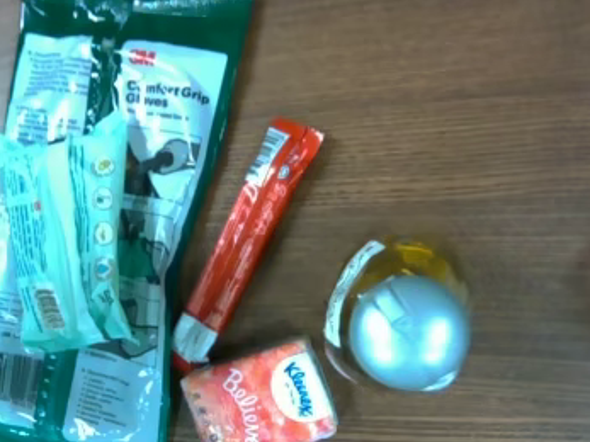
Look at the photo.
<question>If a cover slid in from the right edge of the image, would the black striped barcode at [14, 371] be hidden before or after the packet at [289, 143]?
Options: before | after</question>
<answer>after</answer>
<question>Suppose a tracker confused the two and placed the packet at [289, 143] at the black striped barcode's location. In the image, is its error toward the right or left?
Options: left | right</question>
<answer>left</answer>
